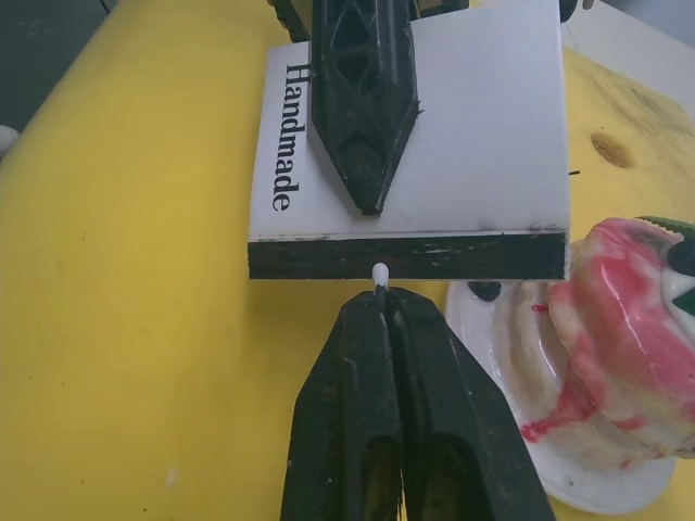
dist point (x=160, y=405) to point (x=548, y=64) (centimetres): 14.1
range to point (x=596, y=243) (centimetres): 15.7
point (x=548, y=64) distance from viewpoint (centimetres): 10.2
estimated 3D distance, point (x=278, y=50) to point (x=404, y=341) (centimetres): 10.3
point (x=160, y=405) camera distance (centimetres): 12.9
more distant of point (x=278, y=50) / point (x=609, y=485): point (x=609, y=485)
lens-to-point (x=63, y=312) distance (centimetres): 13.2
